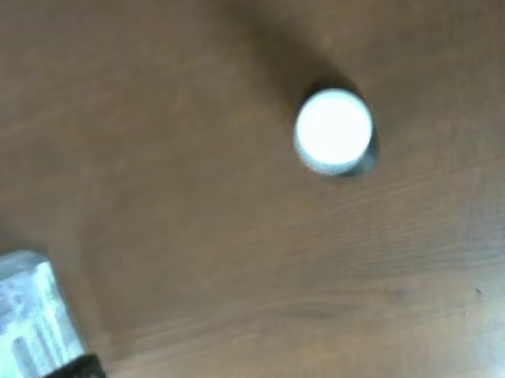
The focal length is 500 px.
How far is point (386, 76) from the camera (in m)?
0.296
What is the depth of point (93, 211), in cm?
32.3
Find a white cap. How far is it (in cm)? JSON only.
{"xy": [333, 128], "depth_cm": 19.5}
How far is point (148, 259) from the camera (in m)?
0.325
